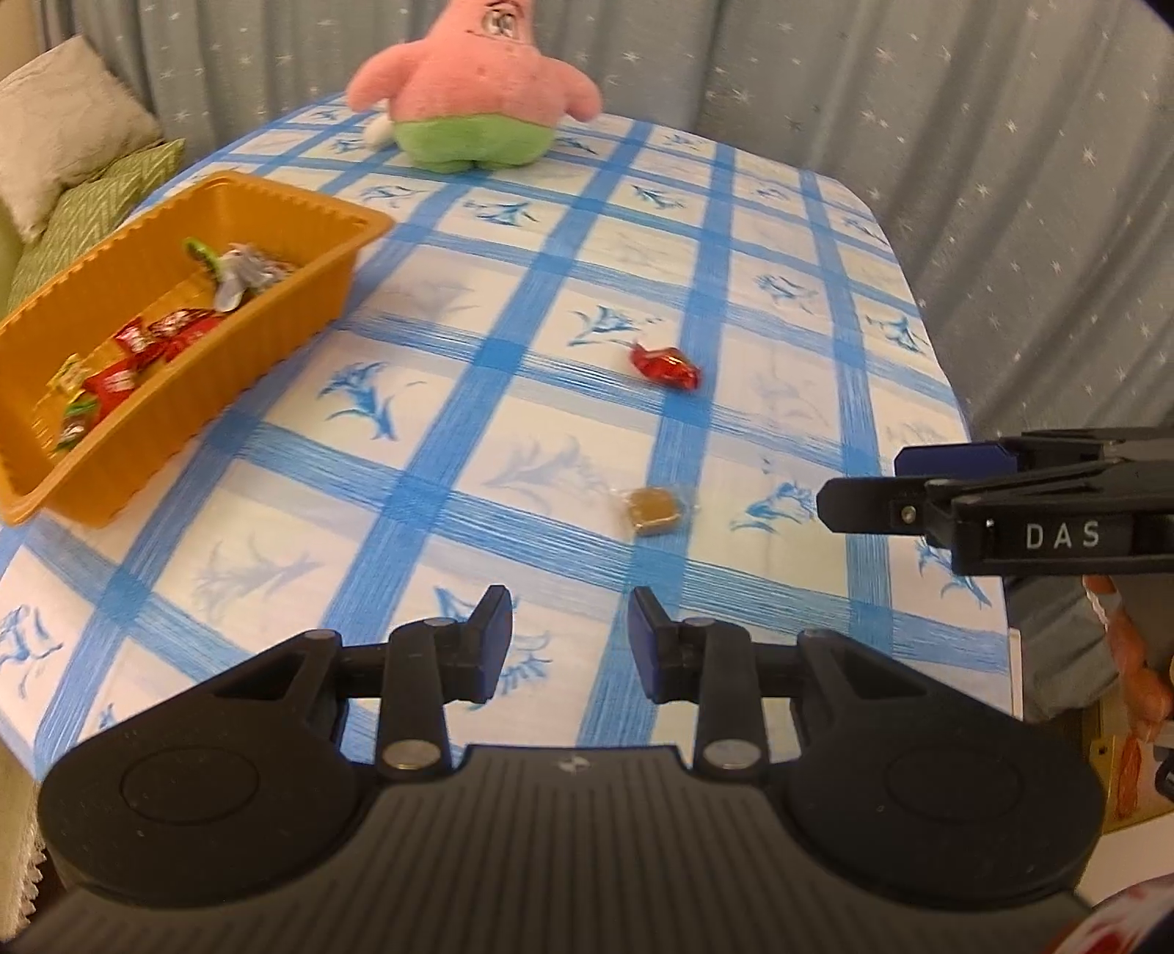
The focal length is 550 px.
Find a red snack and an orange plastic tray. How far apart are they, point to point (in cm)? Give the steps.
Red snack: pixel (666, 365), depth ≈ 31.5 cm
Orange plastic tray: pixel (140, 273), depth ≈ 30.2 cm
Gap across the image ≈ 39.6 cm
Depth gap = 31.5 - 30.2 = 1.3 cm
Total distance = sqrt(gap across the image^2 + depth gap^2) = sqrt(39.6^2 + 1.3^2) = 39.6 cm
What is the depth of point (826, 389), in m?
0.351
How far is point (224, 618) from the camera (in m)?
0.204
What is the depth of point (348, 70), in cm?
70.3
